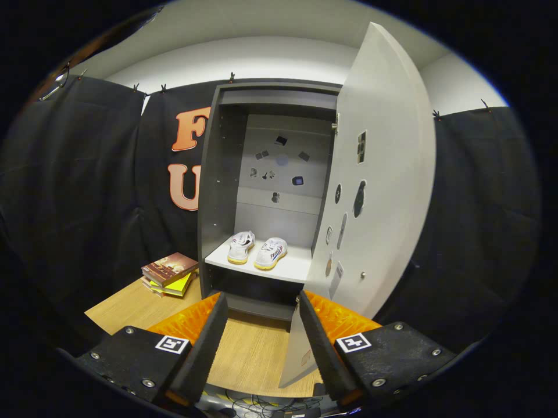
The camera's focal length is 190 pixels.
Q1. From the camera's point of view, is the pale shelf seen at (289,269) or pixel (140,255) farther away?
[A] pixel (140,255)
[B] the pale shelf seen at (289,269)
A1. [A] pixel (140,255)

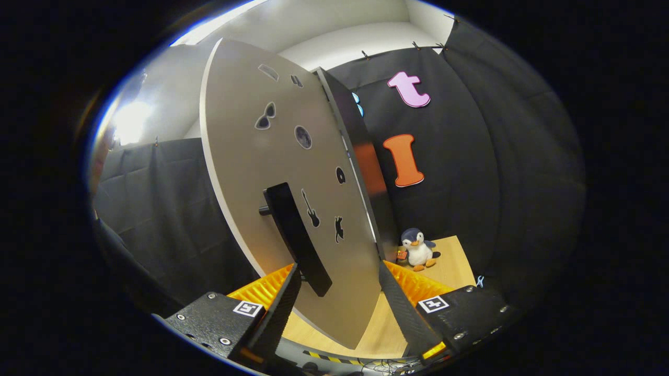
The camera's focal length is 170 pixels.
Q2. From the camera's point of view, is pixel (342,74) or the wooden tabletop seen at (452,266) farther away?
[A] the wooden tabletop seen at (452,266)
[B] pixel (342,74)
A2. [B] pixel (342,74)

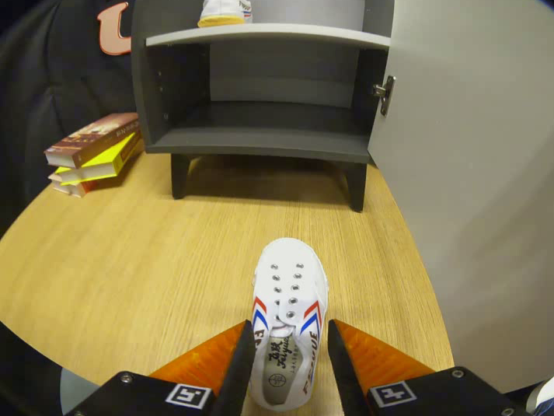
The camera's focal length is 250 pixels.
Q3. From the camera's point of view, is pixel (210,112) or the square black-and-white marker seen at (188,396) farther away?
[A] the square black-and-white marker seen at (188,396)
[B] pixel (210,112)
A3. [B] pixel (210,112)

